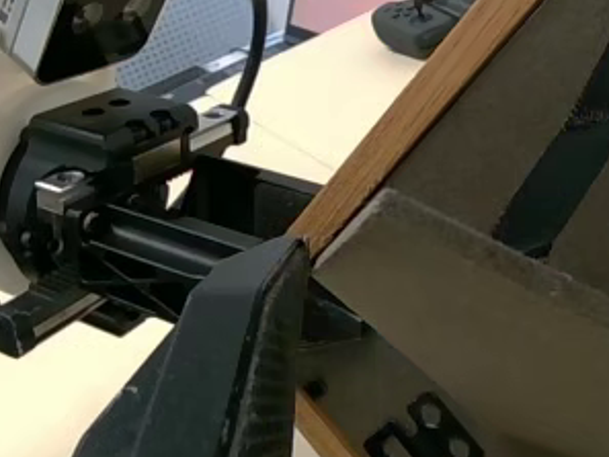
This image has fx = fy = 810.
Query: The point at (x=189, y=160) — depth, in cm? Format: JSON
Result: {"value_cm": 23.6}
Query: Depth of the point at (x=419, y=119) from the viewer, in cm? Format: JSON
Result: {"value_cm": 17.5}
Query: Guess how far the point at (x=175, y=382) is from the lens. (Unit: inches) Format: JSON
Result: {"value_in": 2.8}
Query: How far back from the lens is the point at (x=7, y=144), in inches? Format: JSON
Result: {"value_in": 8.9}
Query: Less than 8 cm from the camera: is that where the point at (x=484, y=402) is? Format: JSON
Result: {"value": false}
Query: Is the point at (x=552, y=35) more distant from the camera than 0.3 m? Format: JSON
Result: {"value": false}
